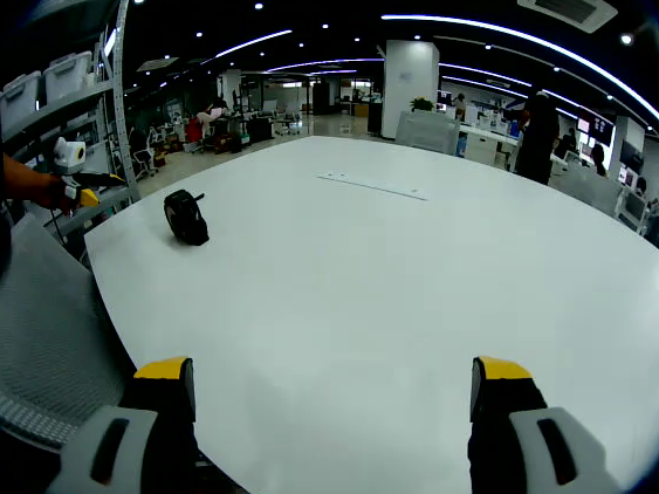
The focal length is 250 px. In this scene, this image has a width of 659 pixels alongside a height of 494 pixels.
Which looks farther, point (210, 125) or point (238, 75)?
point (238, 75)

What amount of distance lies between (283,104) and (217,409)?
6429 mm

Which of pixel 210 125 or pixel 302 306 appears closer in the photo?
pixel 302 306

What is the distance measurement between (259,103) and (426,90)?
402.3 centimetres

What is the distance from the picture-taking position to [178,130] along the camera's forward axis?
4441 mm

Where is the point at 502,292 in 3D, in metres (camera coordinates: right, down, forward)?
(0.241, 0.063, 0.280)

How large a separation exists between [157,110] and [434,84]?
6.81 meters

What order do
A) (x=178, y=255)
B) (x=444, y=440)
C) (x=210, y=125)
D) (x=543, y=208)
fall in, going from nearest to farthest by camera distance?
1. (x=444, y=440)
2. (x=178, y=255)
3. (x=543, y=208)
4. (x=210, y=125)

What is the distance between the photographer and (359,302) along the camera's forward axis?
0.924 feet

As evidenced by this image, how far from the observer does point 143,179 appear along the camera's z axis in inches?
128.71

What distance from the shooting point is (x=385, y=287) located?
0.30 meters

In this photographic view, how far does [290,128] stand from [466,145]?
156.60 inches

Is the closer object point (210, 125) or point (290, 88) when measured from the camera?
point (210, 125)

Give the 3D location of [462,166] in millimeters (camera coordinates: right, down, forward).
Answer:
(512, -308, 816)

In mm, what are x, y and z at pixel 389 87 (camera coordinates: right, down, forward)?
(1359, -3676, 4707)

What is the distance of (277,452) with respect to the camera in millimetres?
141

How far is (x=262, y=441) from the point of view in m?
0.15

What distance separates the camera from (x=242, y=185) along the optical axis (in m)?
0.62

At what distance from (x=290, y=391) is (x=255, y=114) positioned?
5672mm

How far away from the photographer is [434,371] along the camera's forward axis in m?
0.20

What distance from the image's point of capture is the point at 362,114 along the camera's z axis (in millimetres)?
5729

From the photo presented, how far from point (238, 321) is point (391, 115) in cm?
589.8

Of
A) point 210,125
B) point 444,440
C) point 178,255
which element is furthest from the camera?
point 210,125
